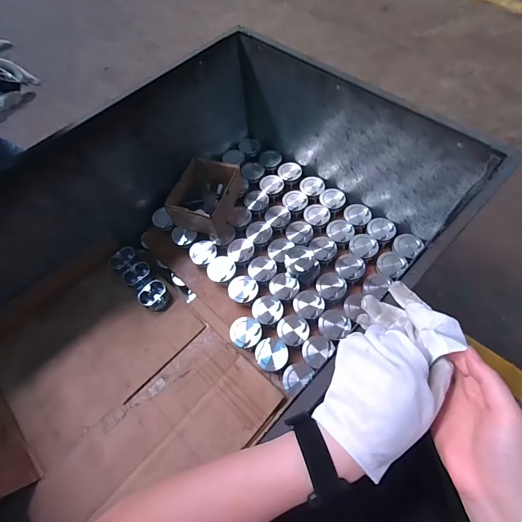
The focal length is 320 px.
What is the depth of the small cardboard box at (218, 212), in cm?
93.6
